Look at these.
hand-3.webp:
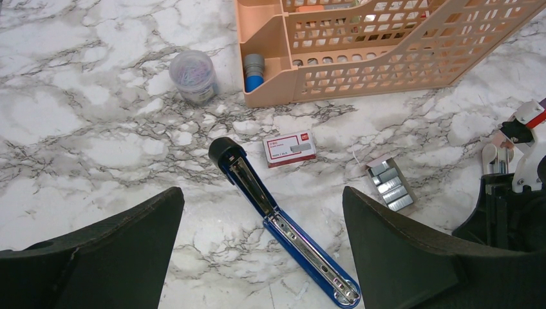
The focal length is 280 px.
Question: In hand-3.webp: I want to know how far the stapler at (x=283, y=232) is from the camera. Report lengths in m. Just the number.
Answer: 0.343

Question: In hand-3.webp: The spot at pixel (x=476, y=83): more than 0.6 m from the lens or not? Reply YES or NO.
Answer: NO

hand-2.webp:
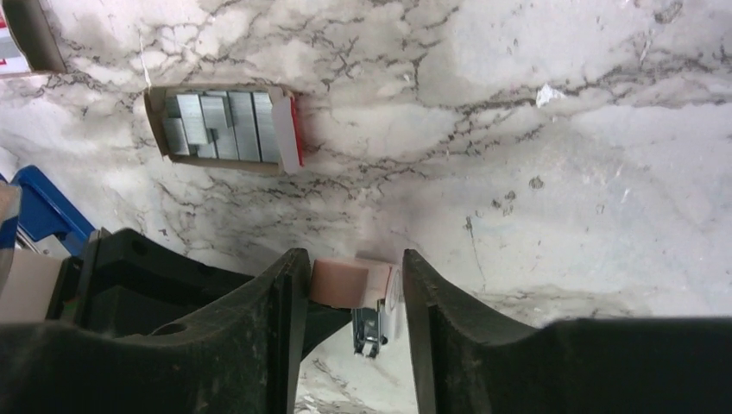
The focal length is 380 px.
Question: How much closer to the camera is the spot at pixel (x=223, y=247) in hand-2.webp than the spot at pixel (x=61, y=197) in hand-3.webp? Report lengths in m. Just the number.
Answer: 0.136

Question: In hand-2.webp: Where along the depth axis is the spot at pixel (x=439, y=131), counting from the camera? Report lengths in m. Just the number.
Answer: 0.165

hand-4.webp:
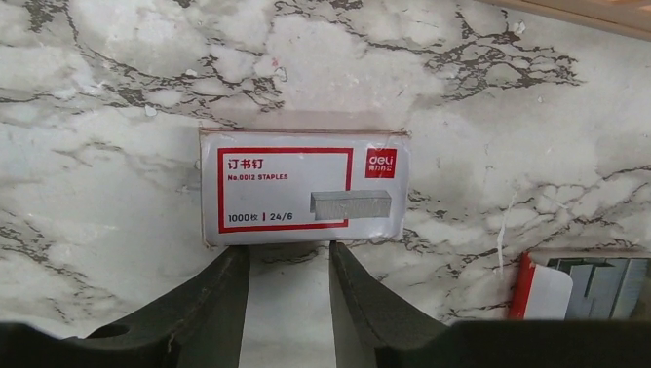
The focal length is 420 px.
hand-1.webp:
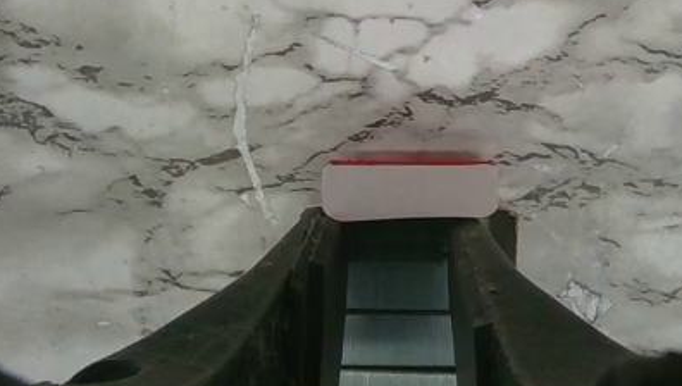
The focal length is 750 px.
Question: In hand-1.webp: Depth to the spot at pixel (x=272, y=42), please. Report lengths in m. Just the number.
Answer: 0.153

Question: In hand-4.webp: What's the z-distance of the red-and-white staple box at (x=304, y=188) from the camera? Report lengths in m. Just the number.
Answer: 0.135

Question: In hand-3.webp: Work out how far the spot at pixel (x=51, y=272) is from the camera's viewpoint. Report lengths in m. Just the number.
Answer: 0.060

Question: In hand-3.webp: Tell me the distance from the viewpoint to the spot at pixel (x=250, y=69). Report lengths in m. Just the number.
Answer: 0.397

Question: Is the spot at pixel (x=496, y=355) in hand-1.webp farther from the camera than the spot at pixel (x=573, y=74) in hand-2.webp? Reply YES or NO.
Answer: NO

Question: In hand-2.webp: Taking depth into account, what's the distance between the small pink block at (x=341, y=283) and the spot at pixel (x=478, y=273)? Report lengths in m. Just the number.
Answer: 0.077

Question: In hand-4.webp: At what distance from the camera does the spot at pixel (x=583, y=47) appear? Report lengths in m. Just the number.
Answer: 0.172

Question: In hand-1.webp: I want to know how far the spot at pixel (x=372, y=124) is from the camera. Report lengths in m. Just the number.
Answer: 0.156

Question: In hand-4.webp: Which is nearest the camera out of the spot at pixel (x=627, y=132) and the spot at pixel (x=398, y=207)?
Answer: spot at pixel (x=398, y=207)

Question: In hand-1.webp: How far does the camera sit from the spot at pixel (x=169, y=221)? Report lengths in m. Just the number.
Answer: 0.168

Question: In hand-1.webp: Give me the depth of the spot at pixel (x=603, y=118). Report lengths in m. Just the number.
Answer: 0.150

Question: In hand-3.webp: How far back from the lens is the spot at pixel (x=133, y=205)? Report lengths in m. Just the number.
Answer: 0.371

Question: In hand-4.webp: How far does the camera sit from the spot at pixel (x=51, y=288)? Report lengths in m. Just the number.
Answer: 0.135

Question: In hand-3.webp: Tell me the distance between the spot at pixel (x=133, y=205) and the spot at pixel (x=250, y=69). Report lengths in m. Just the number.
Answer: 0.246

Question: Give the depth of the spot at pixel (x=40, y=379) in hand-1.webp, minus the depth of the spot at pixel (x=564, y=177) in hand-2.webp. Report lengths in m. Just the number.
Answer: 0.025

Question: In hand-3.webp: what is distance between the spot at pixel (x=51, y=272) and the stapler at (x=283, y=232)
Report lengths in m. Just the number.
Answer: 0.296

